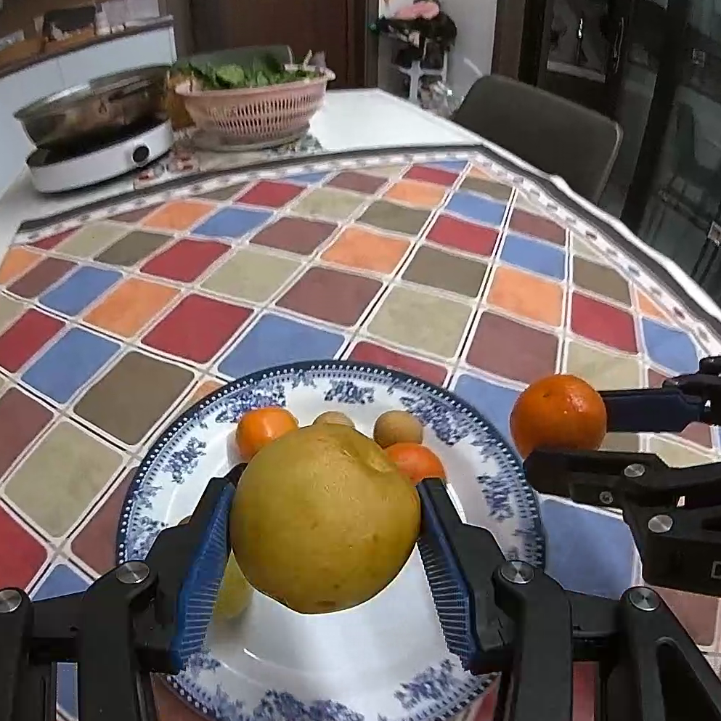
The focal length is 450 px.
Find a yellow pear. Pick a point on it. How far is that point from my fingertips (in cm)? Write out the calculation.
Where the fingertips would meet: pixel (323, 491), depth ≈ 13.1 cm
Yellow pear: pixel (326, 520), depth ≈ 9.4 cm
Ahead = object depth − fingertip depth = 9.4 − 13.1 = -3.7 cm
Right of the fingertips ≈ 0.1 cm
Down from the fingertips ≈ -0.3 cm
Total distance = √(ahead² + right² + down²) = √((-3.7)² + 0.1² + (-0.3)²) = 3.7 cm
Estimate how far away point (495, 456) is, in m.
0.233
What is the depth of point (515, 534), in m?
0.202
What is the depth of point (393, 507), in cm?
10.0
